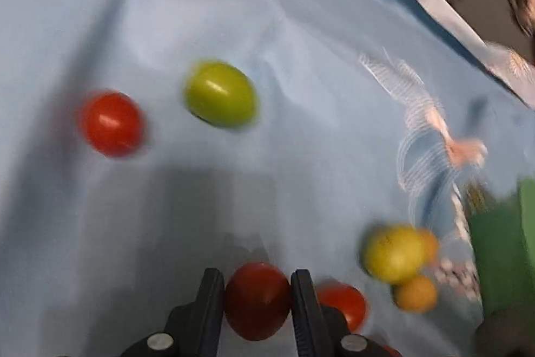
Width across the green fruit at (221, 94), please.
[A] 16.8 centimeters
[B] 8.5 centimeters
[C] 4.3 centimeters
C
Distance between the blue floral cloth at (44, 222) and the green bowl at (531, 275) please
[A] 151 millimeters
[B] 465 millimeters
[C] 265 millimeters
C
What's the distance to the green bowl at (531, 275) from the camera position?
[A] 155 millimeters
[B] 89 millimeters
A
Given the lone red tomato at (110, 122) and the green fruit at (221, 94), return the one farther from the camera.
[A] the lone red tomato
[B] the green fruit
B
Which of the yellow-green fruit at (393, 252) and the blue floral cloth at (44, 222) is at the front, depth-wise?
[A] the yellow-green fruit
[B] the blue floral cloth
B
